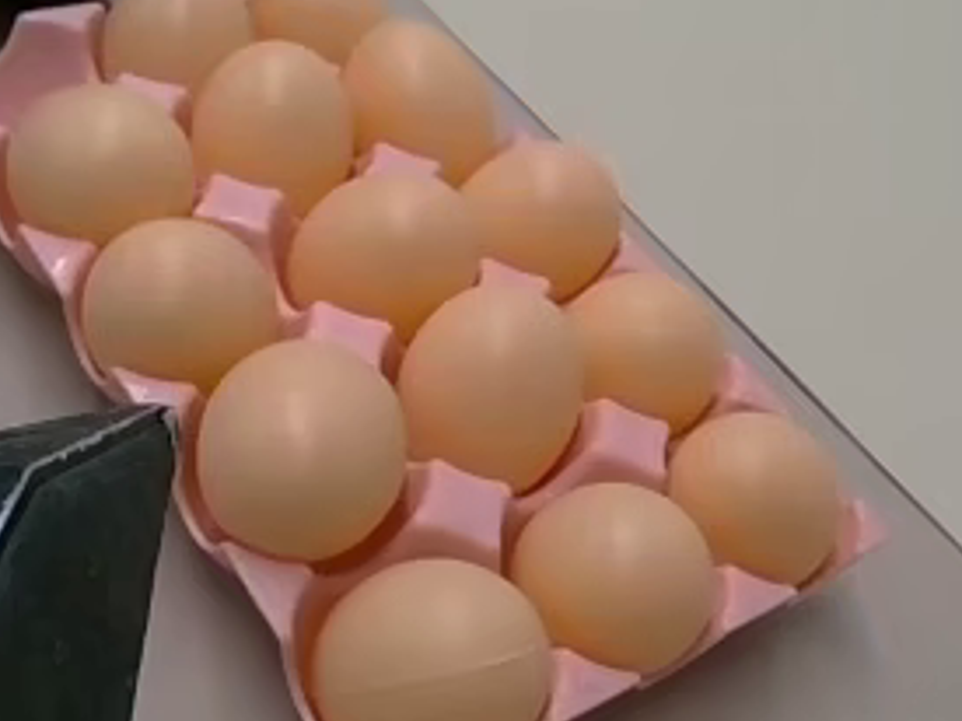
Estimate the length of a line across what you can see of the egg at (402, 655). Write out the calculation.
Real span ~ 4.2 cm
Edge pixels: (322, 629), (548, 704)
Span in the image = sqrt((548 - 322)**2 + (704 - 629)**2) = 238 px
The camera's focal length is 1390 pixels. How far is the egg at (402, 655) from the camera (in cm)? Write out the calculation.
Distance from the camera = focal length * real span / span in the image = 1390 * 4.2 / 238 = 24.5 cm
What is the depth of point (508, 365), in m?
0.286
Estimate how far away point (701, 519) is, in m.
0.288
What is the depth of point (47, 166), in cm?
30.4
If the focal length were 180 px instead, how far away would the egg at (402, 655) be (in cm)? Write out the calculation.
Distance from the camera = focal length * real span / span in the image = 180 * 4.2 / 238 = 3.2 cm
